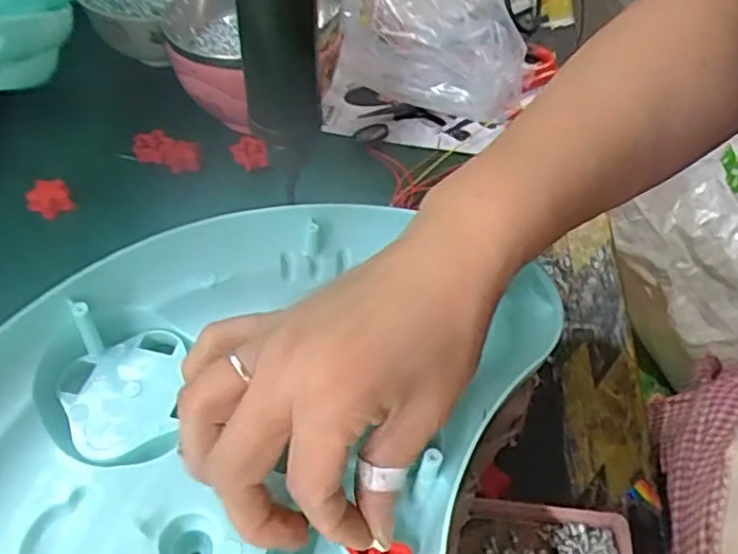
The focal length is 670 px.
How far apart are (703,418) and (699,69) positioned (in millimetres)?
150

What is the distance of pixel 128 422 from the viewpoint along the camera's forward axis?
282mm

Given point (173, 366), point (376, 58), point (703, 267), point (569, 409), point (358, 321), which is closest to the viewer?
point (358, 321)

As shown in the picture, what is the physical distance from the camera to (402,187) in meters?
0.458

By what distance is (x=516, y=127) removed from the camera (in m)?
0.283

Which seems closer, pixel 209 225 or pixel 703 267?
pixel 209 225

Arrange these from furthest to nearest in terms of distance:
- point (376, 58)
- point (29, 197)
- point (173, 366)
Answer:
1. point (376, 58)
2. point (29, 197)
3. point (173, 366)

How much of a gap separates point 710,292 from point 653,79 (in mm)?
775

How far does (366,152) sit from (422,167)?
42 mm

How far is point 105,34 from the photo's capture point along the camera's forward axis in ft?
1.666

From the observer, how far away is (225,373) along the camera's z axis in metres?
0.235

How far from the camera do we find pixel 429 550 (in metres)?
0.262

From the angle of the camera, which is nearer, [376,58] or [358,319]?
[358,319]

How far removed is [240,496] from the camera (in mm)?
225

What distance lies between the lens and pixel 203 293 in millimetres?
320

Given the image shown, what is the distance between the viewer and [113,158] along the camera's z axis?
1.505ft

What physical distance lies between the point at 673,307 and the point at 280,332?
0.860 metres

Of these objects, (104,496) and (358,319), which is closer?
(358,319)

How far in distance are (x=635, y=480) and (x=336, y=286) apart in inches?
7.45

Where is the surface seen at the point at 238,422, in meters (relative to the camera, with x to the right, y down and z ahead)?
(-0.044, 0.049, 0.224)

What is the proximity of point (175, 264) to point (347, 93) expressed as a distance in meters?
0.268

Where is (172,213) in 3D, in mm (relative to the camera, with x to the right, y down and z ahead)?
(-131, -42, 445)

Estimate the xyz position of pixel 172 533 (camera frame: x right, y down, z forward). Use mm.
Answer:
(-74, 96, 253)
